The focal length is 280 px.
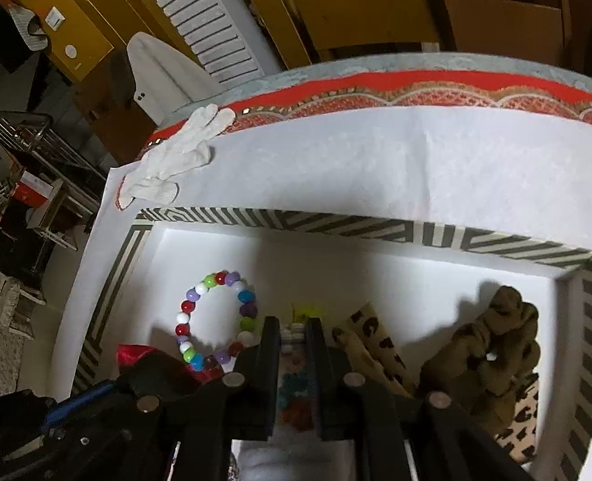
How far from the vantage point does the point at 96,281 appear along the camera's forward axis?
0.27 metres

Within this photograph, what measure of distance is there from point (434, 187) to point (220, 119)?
25.0 centimetres

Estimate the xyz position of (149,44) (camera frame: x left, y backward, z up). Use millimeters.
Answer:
(409, -564, 571)

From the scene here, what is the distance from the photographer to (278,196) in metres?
0.22

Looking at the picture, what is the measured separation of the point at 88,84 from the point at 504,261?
3.763ft

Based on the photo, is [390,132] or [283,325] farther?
[390,132]

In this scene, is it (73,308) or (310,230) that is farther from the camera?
(73,308)

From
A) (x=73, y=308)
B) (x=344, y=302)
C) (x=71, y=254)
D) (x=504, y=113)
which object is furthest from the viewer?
(x=71, y=254)

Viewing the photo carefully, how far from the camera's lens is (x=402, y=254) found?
0.483 ft

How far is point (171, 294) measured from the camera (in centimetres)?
20.5

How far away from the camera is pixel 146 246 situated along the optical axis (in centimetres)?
23.0

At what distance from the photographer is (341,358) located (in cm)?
9.2

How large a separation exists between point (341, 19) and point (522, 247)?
722mm

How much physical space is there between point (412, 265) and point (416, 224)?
0.110 ft

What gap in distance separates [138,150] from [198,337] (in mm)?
948

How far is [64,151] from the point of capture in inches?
58.55

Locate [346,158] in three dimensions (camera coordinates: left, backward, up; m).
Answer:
(-0.041, -0.211, 0.065)

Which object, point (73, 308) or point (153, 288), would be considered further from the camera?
point (73, 308)

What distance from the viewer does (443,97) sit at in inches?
8.27

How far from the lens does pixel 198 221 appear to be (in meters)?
0.21

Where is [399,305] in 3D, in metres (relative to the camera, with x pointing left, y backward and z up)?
(-0.056, -0.140, -0.035)

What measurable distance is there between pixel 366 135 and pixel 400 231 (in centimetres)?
12.0

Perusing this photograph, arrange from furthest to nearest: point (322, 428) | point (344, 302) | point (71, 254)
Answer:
point (71, 254), point (344, 302), point (322, 428)
